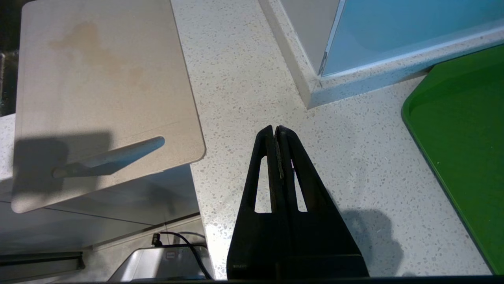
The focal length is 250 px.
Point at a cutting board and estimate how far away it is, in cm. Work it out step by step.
Position in the image: (109, 129)
Endpoints: (16, 109), (185, 69)
Size in the image = √((185 − 16)² + (109 − 69)²) = 174 px
Physical size ≈ 24.9 cm
Depth = focal length × physical size ÷ size in the image = 250 × 24.9 ÷ 174 = 35.8 cm
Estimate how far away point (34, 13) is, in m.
0.415
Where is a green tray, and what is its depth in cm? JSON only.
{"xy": [454, 105], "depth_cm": 32.2}
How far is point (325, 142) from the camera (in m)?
0.316
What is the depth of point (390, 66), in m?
0.307
